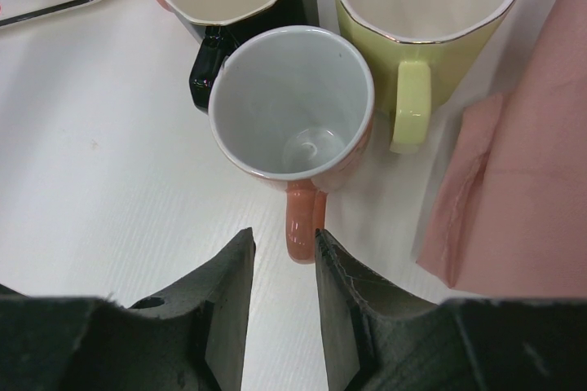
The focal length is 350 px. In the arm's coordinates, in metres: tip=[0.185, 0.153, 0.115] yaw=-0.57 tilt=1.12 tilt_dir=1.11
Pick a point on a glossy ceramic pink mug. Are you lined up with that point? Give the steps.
Glossy ceramic pink mug: pixel (292, 99)
Going straight down, the gripper lands at: (297, 243)
Gap right in the image ≈ -0.008 m
Gap up in the image ≈ 0.094 m
Image right, in the arm's axes = (cos(yaw), sin(yaw)) = (cos(-0.57), sin(-0.57)) = (0.842, -0.540)
Image up, in the arm's axes = (-sin(yaw), cos(yaw)) = (0.540, 0.842)
Move = gap right × image right + gap up × image up = -0.008 × (0.842, -0.540) + 0.094 × (0.540, 0.842) = (0.044, 0.083) m
Target = tip + move = (0.185, 0.153) + (0.044, 0.083) = (0.229, 0.236) m
Length of the move = √(0.044² + 0.083²) = 0.094 m
Lined up (within 0.02 m)? 0.094 ≥ 0.02, so no
